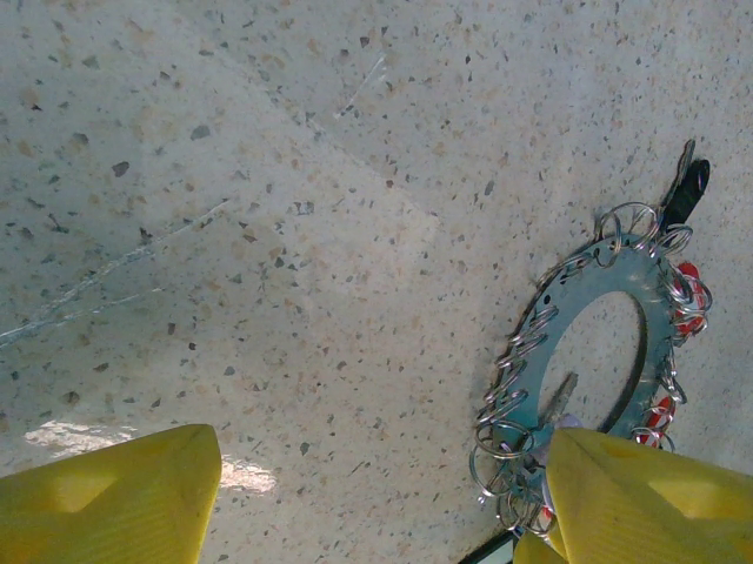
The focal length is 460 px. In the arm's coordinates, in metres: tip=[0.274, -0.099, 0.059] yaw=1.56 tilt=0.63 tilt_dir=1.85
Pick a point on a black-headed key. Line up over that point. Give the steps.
Black-headed key: at (685, 187)
Spot straight below the gripper: (286, 359)
Gap right in the image ≈ 0.211 m
Gap up in the image ≈ 0.037 m
Image right, in the arm's axes = (cos(yaw), sin(yaw)) = (cos(1.56), sin(1.56)) = (0.011, 1.000)
Image up, in the arm's axes = (-sin(yaw), cos(yaw)) = (-1.000, 0.011)
Move = gap right · image right + gap up · image up = 0.211 · (0.011, 1.000) + 0.037 · (-1.000, 0.011) = (-0.035, 0.211) m
Goal = tip + move = (0.274, -0.099) + (-0.035, 0.211) = (0.239, 0.112) m
Length of the move = √((-0.035)² + 0.211²) = 0.214 m
Lined up to begin with (within 0.02 m)? 0.214 ≥ 0.02, so no
